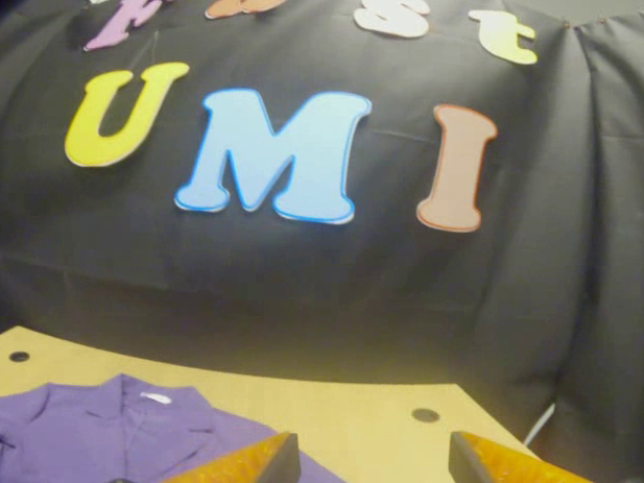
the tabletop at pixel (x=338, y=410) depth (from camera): 483 millimetres
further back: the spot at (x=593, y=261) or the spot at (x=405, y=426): The spot at (x=593, y=261)
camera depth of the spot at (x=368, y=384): 594 millimetres
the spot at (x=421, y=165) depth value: 578 millimetres
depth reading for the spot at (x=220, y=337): 541 millimetres
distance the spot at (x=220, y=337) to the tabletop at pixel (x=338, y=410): 245 millimetres
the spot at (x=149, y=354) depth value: 528 millimetres
